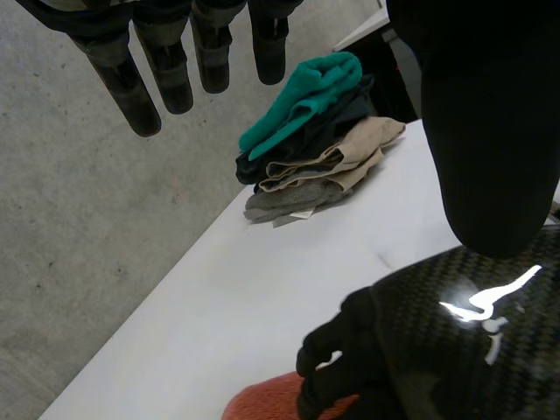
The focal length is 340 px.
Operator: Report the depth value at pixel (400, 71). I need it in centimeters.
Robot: About 159.5 cm
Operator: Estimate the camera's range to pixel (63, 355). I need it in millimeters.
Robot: About 567 mm
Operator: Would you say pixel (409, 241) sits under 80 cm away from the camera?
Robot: Yes
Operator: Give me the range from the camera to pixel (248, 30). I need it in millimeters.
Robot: About 1147 mm
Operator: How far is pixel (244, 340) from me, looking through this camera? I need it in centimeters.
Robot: About 40.4 cm
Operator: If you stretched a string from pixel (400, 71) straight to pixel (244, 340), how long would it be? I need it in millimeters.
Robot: About 1562 mm
